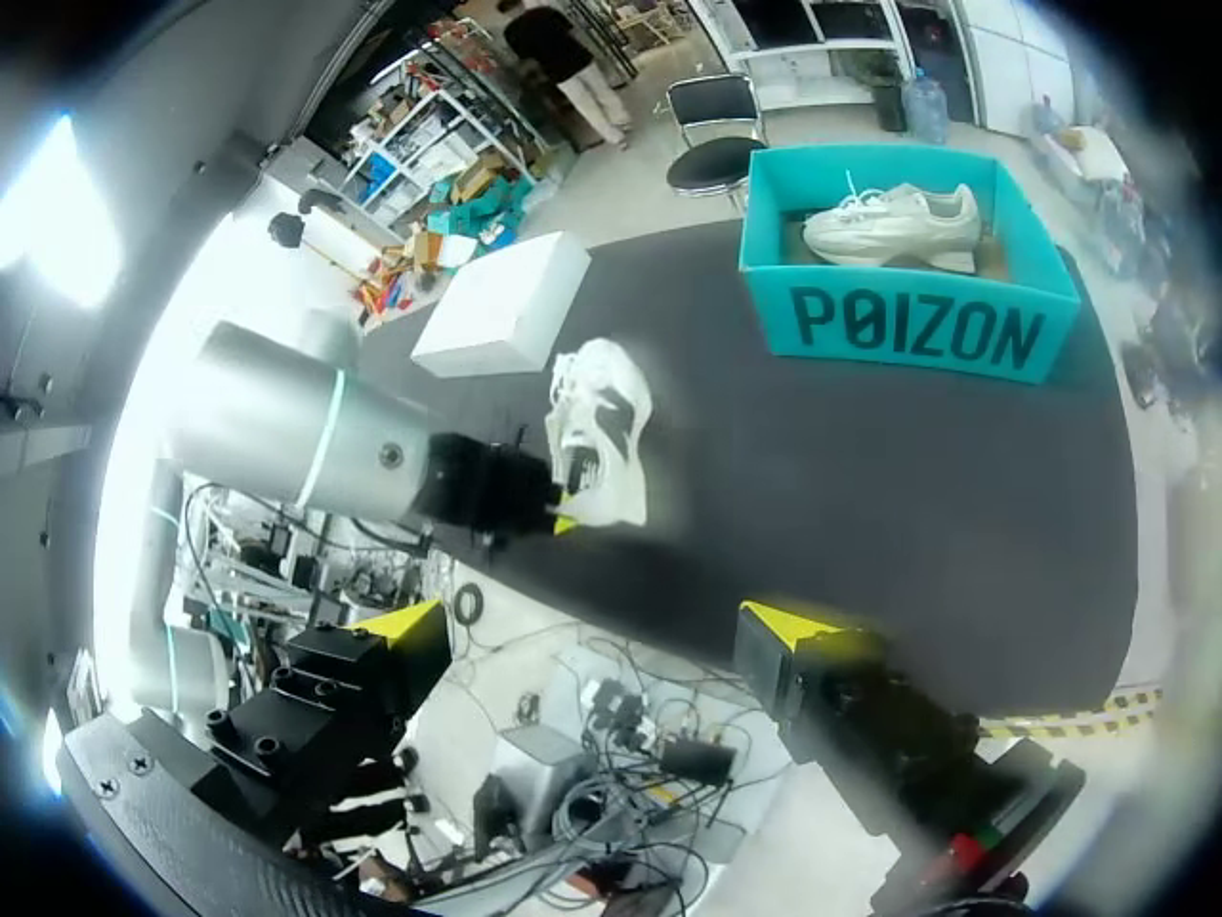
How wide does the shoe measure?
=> Roughly 11.8 cm.
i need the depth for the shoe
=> Its depth is about 46.8 cm.
